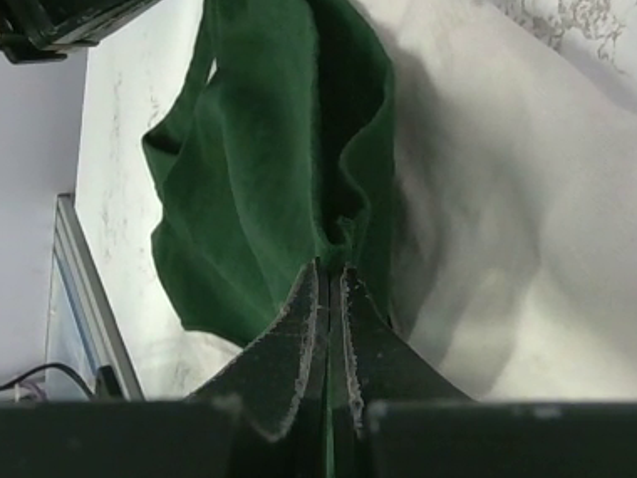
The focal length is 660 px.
The point at 310,364 lies at roughly 91 mm from the camera.
In the depth comparison of the point at 165,391 and the point at 394,337, the closer one is the point at 394,337.
The depth of the point at 374,2 is 189 mm.
The z-distance from the camera to the point at 594,317 is 141 mm.
